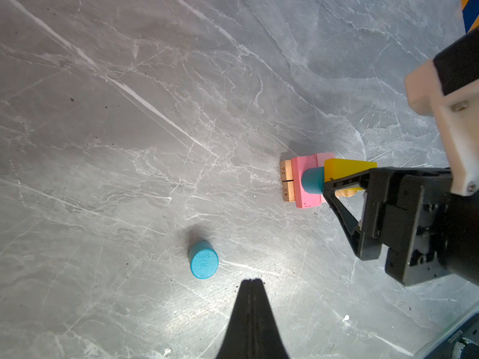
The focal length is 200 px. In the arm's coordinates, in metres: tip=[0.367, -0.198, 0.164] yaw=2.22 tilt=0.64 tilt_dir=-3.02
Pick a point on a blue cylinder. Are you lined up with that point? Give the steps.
Blue cylinder: at (204, 261)
Going straight down, the gripper lands at: (204, 233)
Offset right in the picture ≈ -0.005 m
Offset up in the picture ≈ -0.021 m
Picture right, in the arm's axes = (cos(yaw), sin(yaw)) = (cos(2.22), sin(2.22)) = (-0.605, 0.797)
Picture up, in the arm's axes = (-sin(yaw), cos(yaw)) = (-0.797, -0.605)
Move = offset right × picture right + offset up × picture up = -0.005 × (-0.605, 0.797) + (-0.021) × (-0.797, -0.605) = (0.020, 0.009) m
Target = tip + move = (0.367, -0.198) + (0.020, 0.009) = (0.387, -0.189) m
Length of the move = √(0.020² + 0.009²) = 0.022 m
Lined up (within 0.02 m)? 0.022 ≥ 0.02, so no
